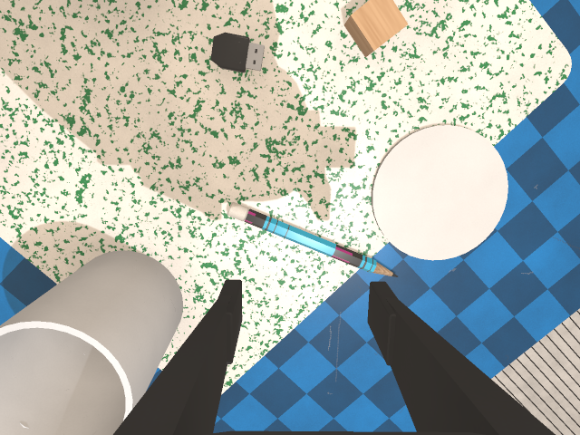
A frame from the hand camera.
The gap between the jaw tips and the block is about 152 mm.
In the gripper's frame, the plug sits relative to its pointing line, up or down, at 114 mm up.
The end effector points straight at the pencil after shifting 6 mm right and 3 mm up.
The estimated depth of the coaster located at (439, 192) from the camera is 256 mm.
